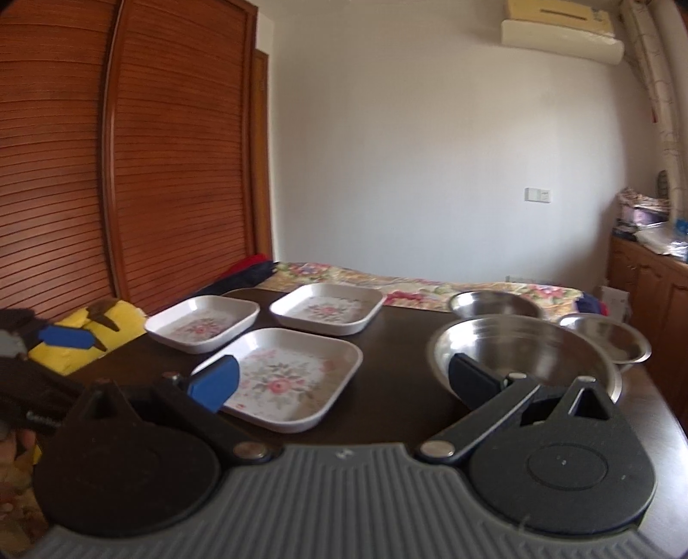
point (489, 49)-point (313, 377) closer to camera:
Point (313, 377).
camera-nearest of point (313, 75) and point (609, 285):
Point (609, 285).
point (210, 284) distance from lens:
1.107 m.
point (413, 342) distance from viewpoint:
0.368 m.
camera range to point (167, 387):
0.079 m.
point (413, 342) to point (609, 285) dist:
2.065 m.
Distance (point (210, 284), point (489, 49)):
2.194 m.
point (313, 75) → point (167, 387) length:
2.515 m.
